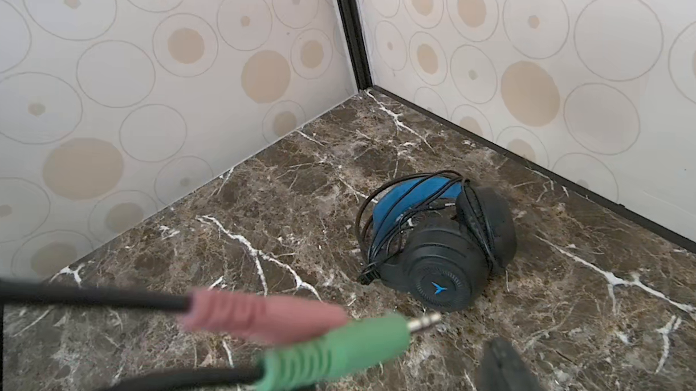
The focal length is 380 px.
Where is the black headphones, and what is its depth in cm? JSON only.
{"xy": [434, 252], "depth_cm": 41.2}
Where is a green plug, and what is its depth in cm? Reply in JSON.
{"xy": [365, 342], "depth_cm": 8.3}
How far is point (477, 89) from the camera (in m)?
0.69
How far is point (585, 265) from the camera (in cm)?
47.6
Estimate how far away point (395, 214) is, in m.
0.52
